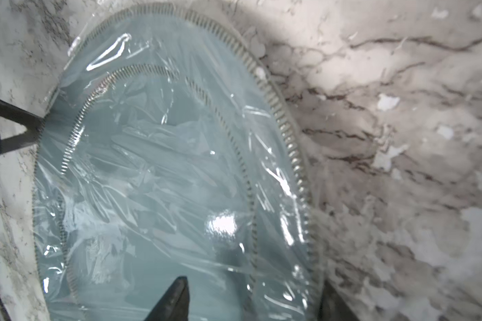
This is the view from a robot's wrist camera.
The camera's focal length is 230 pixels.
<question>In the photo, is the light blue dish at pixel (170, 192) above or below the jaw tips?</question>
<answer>above</answer>
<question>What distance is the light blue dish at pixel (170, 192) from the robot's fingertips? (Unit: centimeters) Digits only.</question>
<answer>6.1</answer>
